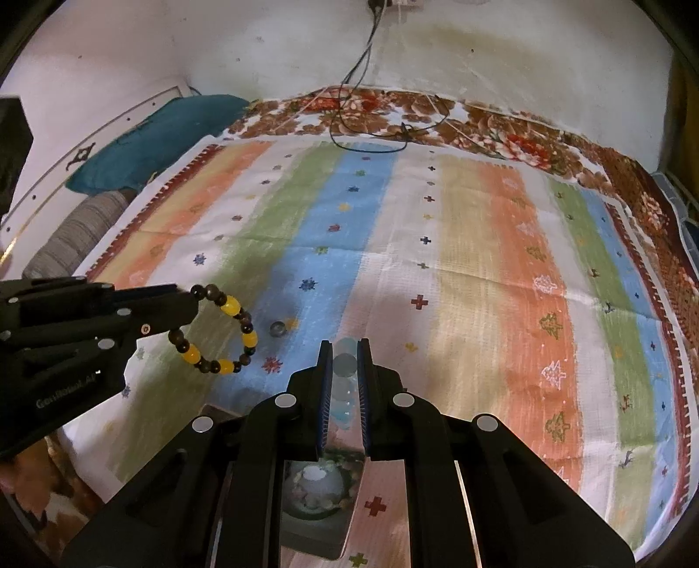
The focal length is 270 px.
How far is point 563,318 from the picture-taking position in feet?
0.928

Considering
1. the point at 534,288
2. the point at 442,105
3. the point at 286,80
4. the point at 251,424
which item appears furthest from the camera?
the point at 286,80

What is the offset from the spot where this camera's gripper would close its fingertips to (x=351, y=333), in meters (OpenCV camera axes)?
(0.002, 0.016, 0.168)

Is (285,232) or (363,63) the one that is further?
(363,63)

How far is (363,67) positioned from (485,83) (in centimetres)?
41.6

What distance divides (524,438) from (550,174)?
67.0 cm

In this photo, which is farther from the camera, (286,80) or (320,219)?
(286,80)

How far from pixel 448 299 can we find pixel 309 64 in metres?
0.947

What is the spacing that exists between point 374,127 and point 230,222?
0.503 meters

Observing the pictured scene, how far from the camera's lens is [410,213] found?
42.5 centimetres

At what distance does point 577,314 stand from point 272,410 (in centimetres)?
41.3

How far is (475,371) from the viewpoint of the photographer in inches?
10.10

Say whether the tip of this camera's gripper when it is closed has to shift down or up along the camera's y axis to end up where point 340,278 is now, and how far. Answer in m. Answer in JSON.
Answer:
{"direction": "up", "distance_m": 0.046}

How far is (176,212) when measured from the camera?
0.485 metres

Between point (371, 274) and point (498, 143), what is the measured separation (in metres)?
0.605

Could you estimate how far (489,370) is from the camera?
0.837 ft

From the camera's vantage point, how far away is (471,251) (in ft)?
1.195

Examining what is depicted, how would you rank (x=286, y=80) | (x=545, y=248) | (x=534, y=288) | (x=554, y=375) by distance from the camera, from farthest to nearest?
(x=286, y=80)
(x=545, y=248)
(x=534, y=288)
(x=554, y=375)

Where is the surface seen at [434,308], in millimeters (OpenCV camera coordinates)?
(101, 27, 308)

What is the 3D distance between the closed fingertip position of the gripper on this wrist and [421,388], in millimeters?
157

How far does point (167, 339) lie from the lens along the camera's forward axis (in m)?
0.291

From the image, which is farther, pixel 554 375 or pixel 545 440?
pixel 554 375

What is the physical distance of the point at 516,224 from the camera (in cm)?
40.5

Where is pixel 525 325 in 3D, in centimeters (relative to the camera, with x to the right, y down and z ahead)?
(22.2, 5.0, 28.4)

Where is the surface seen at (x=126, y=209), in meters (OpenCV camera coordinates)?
(-0.582, -0.202, 0.504)

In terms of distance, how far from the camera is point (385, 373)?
99mm

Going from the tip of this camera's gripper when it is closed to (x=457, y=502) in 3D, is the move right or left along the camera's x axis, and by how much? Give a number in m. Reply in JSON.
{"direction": "right", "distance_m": 0.023}
